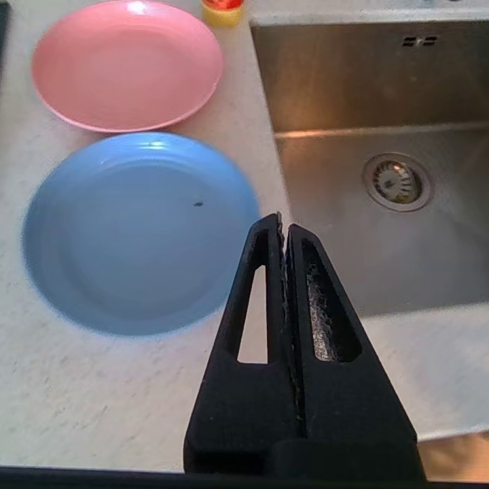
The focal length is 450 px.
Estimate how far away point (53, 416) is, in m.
0.337
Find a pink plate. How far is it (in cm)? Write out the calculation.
Pixel: (126, 64)
Edge pixels: (31, 66), (223, 66)
Span in the image = 223 - 31 = 192 px
True span: about 19.6 cm
Distance from the camera = focal length * true span / span in the image = 450 * 19.6 / 192 = 45.9 cm
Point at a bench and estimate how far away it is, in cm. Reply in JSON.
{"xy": [72, 408], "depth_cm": 34.0}
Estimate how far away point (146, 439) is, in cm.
33.5
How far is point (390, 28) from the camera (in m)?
0.607
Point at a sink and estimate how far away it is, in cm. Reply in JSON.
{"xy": [445, 224], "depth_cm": 69.1}
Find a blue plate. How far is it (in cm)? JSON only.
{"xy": [126, 237], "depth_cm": 39.8}
